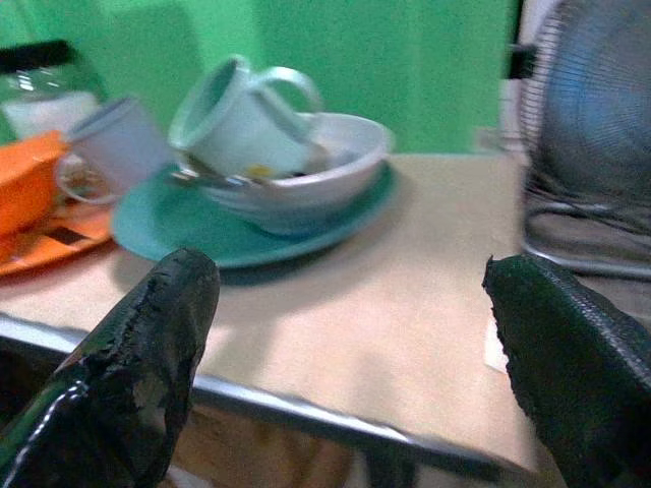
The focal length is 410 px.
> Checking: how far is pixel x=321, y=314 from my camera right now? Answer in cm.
24.4 cm.
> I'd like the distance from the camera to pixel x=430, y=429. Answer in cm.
17.6 cm.
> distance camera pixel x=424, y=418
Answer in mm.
181 mm.
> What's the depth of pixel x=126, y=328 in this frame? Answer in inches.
2.5 in.
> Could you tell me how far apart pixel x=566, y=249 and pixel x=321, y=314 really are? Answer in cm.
56.5 cm.
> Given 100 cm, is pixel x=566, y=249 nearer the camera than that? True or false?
True.
